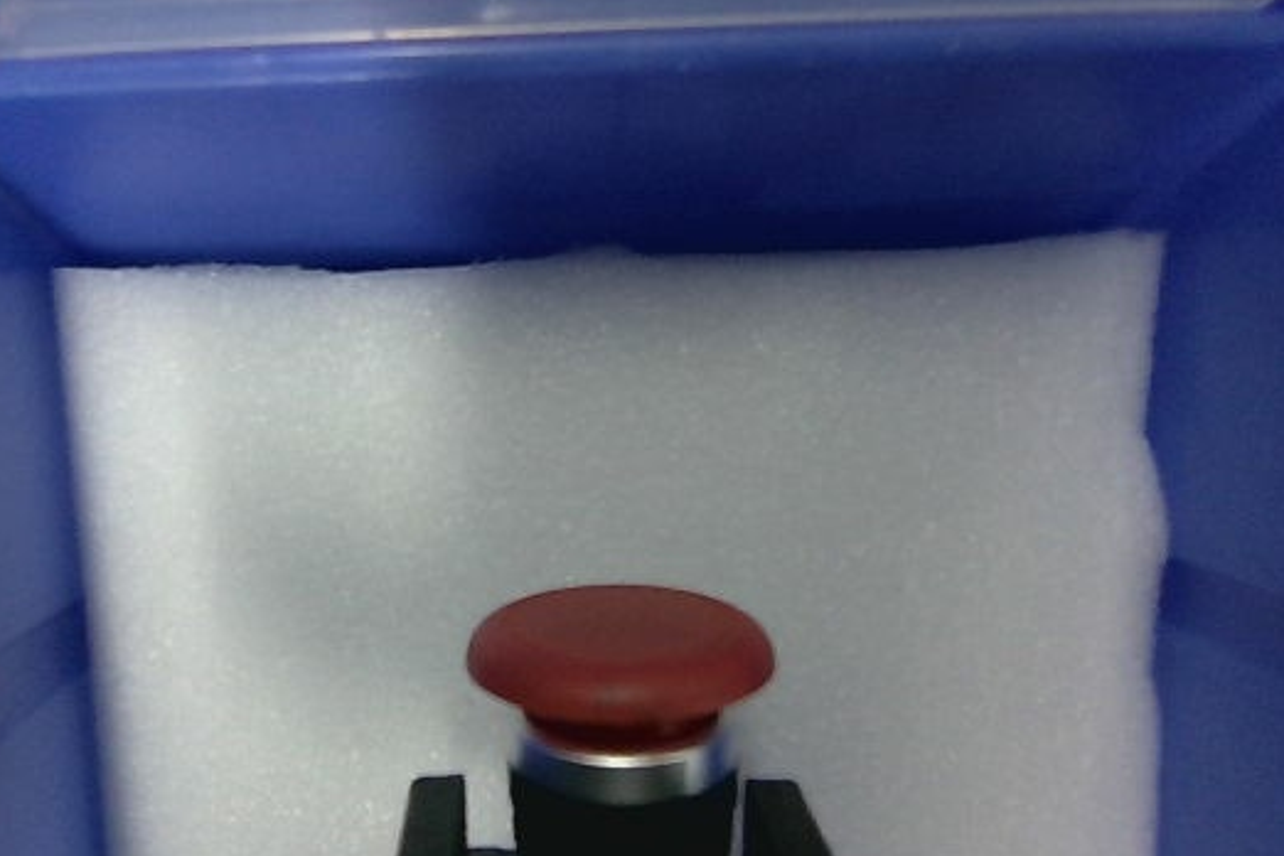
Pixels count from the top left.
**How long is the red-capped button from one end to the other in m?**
0.040

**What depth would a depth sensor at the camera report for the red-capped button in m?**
0.143

